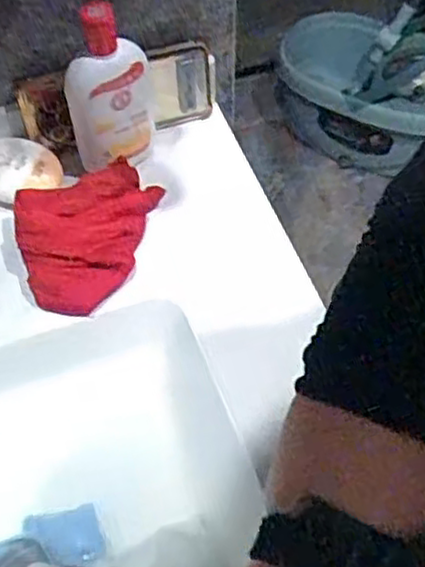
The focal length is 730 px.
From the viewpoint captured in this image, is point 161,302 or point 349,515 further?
point 161,302

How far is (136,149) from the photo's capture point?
2.060 ft

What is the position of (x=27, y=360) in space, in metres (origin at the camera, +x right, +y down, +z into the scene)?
(-0.142, 0.059, 0.564)

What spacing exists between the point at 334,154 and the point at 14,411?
46.40 inches

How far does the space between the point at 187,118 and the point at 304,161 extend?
41.42 inches

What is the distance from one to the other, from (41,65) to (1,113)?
0.172 feet

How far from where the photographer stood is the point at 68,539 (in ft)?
1.808

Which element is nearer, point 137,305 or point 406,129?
point 137,305

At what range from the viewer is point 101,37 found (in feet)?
1.805

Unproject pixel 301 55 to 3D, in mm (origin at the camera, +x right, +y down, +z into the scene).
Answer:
(195, -499, 1606)

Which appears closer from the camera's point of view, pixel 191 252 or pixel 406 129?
pixel 191 252

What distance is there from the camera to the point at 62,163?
0.654 meters

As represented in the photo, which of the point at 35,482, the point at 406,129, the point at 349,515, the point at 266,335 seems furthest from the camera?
the point at 406,129

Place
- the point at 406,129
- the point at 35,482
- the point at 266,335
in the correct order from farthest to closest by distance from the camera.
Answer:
the point at 406,129 > the point at 35,482 > the point at 266,335

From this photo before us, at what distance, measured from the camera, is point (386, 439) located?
0.310 meters

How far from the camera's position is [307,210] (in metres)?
1.607

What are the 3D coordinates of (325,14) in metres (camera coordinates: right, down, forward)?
(0.239, -0.568, 1.549)

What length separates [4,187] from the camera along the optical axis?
0.597 metres

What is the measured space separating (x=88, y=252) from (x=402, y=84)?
43.85 inches

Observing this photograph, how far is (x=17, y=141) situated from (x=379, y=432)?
423 mm

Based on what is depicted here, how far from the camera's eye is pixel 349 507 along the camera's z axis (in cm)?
30.7

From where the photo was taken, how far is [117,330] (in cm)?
56.5

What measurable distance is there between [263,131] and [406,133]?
0.330 metres
